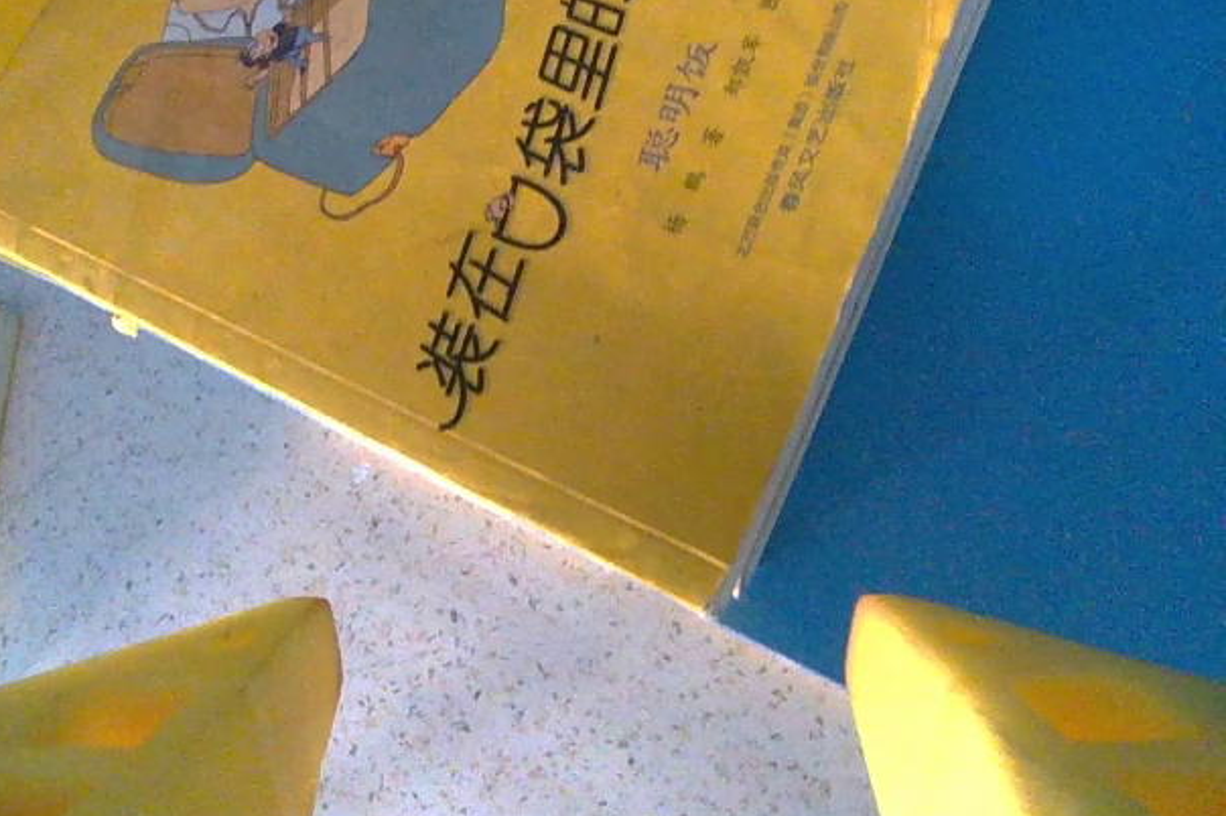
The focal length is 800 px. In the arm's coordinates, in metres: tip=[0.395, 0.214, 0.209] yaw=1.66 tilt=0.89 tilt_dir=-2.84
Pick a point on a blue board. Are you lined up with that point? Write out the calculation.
Blue board: pixel (1015, 461)
Going straight down, the gripper lands at: (738, 663)
Error right in the picture ≈ 0.062 m
Error up in the picture ≈ 0.029 m
Picture right, in the arm's axes = (cos(yaw), sin(yaw)) = (cos(1.66), sin(1.66)) = (-0.089, 0.996)
Picture up, in the arm's axes = (-sin(yaw), cos(yaw)) = (-0.996, -0.089)
Move = error right × picture right + error up × picture up = 0.062 × (-0.089, 0.996) + 0.029 × (-0.996, -0.089) = (-0.034, 0.059) m
Goal = tip + move = (0.395, 0.214) + (-0.034, 0.059) = (0.361, 0.273) m
Length of the move = √((-0.034)² + 0.059²) = 0.068 m
Lined up (within 0.02 m)? 0.068 ≥ 0.02, so no
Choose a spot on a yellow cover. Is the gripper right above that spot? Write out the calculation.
Yellow cover: pixel (528, 208)
Going straight down, the gripper lands at: (738, 663)
Error right in the picture ≈ -0.015 m
Error up in the picture ≈ 0.074 m
Picture right, in the arm's axes = (cos(yaw), sin(yaw)) = (cos(1.66), sin(1.66)) = (-0.089, 0.996)
Picture up, in the arm's axes = (-sin(yaw), cos(yaw)) = (-0.996, -0.089)
Move = error right × picture right + error up × picture up = -0.015 × (-0.089, 0.996) + 0.074 × (-0.996, -0.089) = (-0.072, -0.022) m
Goal = tip + move = (0.395, 0.214) + (-0.072, -0.022) = (0.323, 0.192) m
Length of the move = √((-0.072)² + (-0.022)²) = 0.075 m
Lined up (within 0.02 m)? 0.075 ≥ 0.02, so no
